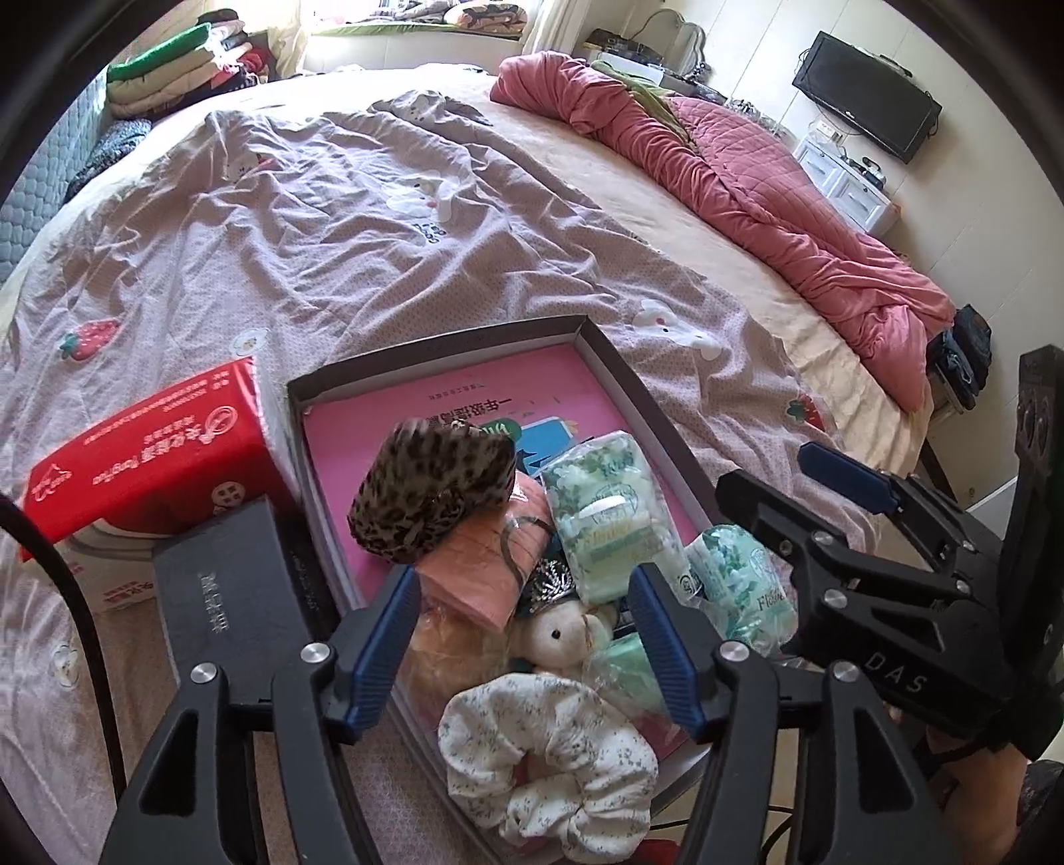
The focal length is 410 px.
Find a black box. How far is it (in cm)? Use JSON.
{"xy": [219, 593], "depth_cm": 12.7}
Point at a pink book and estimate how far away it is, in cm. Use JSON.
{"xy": [352, 439], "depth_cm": 22.7}
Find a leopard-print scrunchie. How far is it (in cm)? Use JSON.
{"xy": [432, 492], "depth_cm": 16.5}
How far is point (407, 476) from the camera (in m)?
0.16
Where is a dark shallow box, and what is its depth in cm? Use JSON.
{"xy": [611, 366], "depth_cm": 29.4}
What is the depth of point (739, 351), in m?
0.35
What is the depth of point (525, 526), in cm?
19.6
